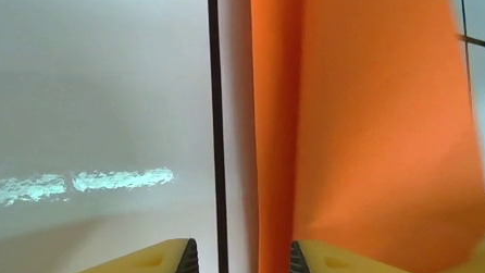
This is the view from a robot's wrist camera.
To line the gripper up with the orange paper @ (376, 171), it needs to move 36 millimeters right.
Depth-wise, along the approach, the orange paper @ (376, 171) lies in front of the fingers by 26 millimeters.
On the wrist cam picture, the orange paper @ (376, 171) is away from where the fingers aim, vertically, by 5 millimeters up.
